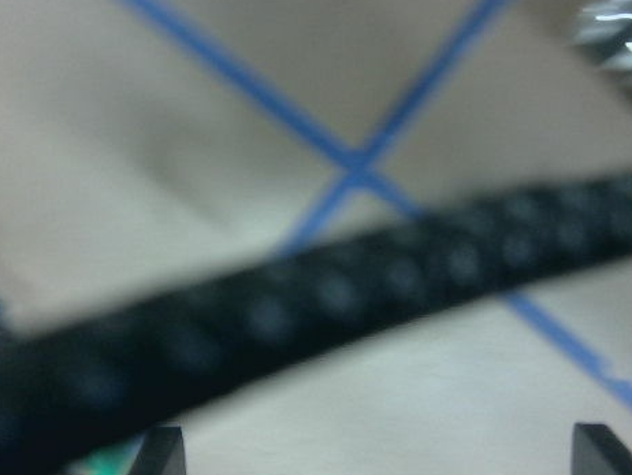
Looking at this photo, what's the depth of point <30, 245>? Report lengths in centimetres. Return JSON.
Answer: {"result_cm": 28.1}
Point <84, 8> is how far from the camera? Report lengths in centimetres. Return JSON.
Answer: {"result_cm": 25.8}
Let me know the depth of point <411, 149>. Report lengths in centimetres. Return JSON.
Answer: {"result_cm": 27.5}
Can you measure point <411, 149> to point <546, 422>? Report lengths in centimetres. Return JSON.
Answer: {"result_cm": 14.9}
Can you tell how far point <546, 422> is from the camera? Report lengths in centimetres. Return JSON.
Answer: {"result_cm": 30.8}
